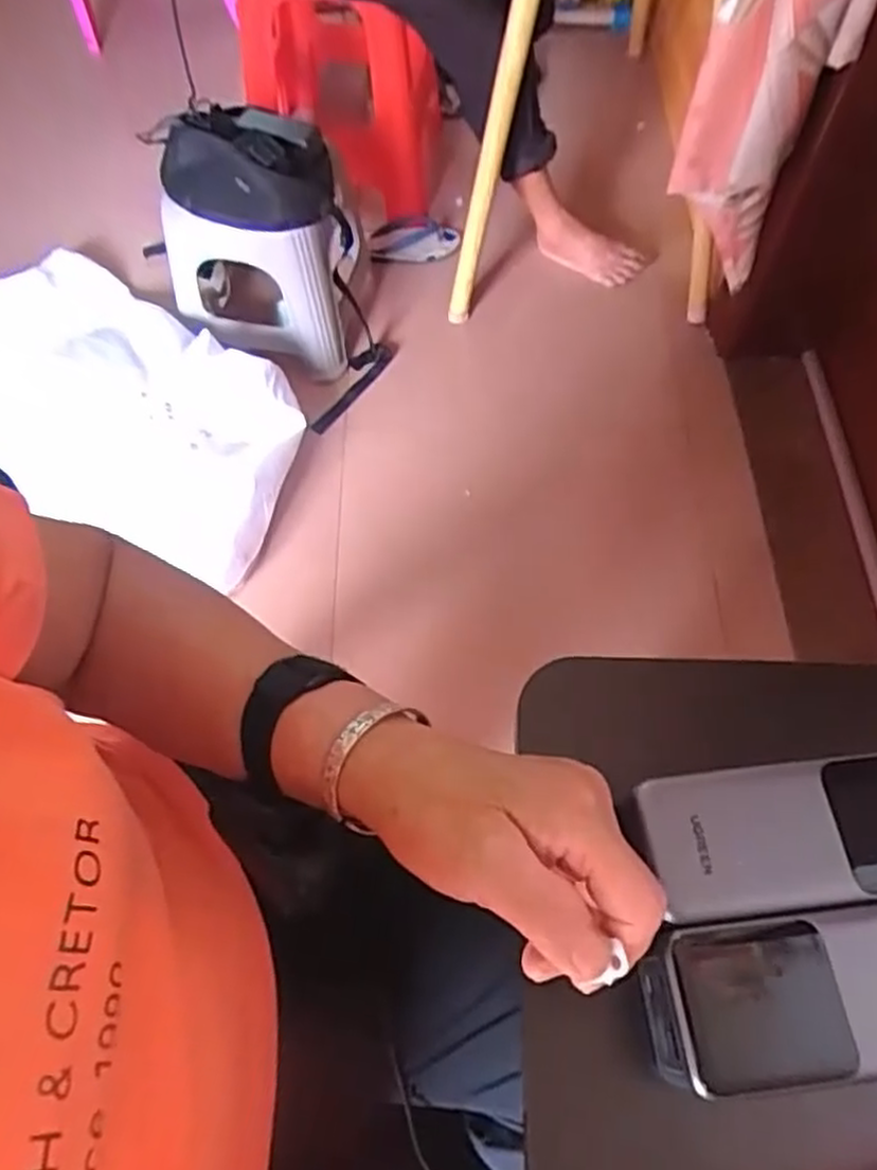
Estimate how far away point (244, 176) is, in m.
1.16
